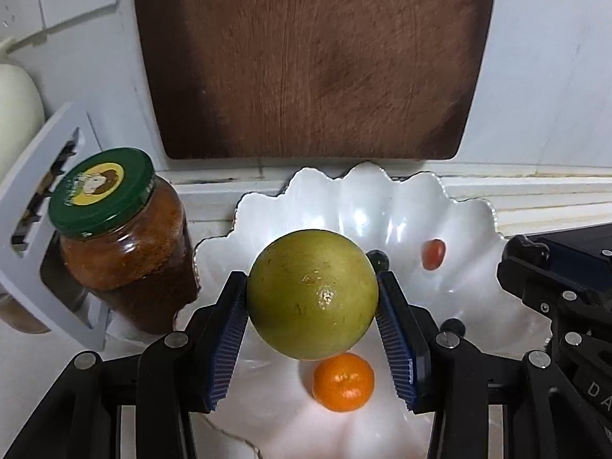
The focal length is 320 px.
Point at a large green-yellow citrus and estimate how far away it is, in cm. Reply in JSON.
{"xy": [311, 294], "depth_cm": 9.3}
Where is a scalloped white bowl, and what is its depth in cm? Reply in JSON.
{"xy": [466, 291], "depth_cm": 26.6}
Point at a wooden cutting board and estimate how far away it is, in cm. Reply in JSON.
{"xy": [314, 13], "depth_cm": 19.7}
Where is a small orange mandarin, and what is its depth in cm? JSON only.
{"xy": [344, 381], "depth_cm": 18.8}
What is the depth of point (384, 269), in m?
0.275
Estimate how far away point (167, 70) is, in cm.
21.8
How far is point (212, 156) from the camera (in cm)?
27.5
